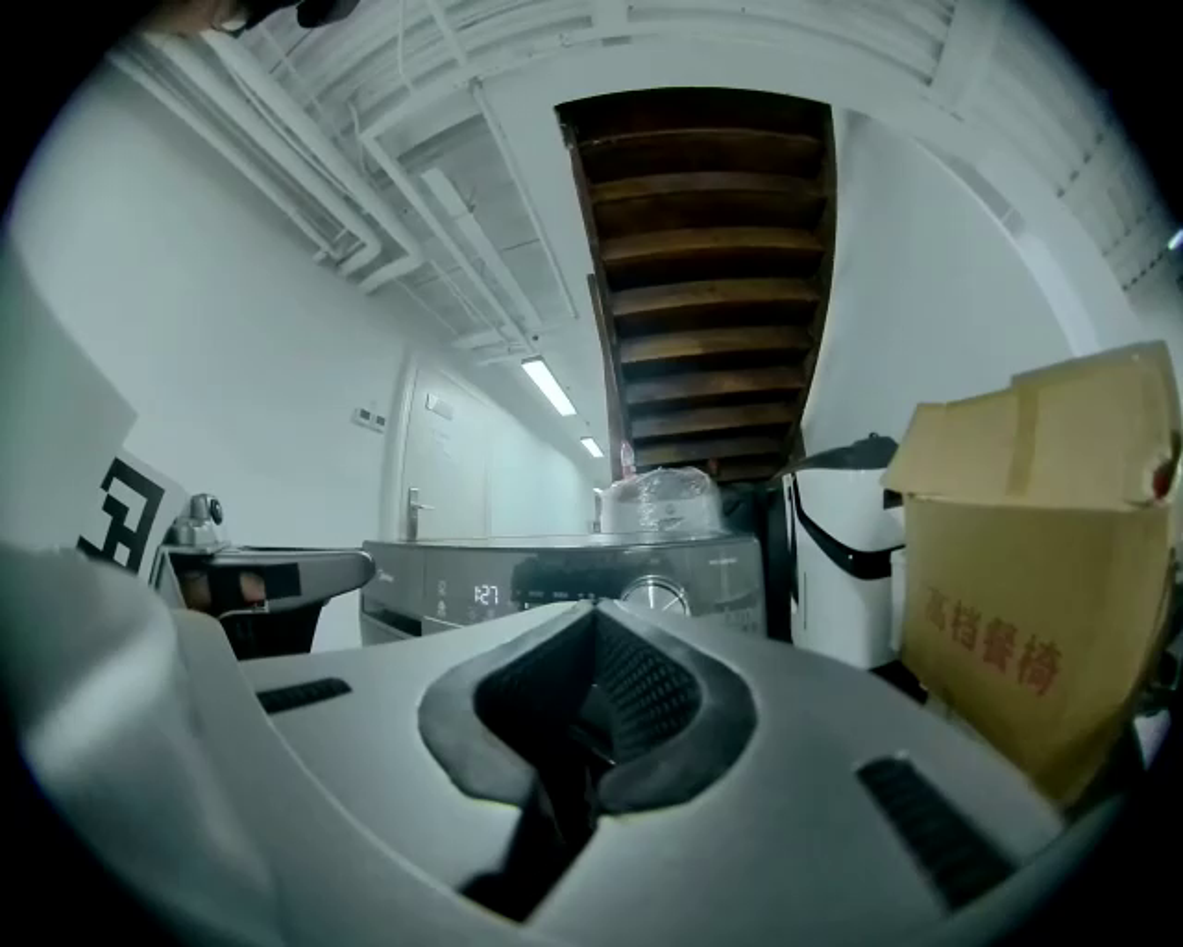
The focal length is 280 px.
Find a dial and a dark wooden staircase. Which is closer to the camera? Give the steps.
Dial: pixel (655, 592), depth ≈ 22.4 cm
Dark wooden staircase: pixel (705, 278), depth ≈ 125.1 cm
Comparison: 22.4 < 125.1
Answer: dial
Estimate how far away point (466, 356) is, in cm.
225.8
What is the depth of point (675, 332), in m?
1.465
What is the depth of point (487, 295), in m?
1.505
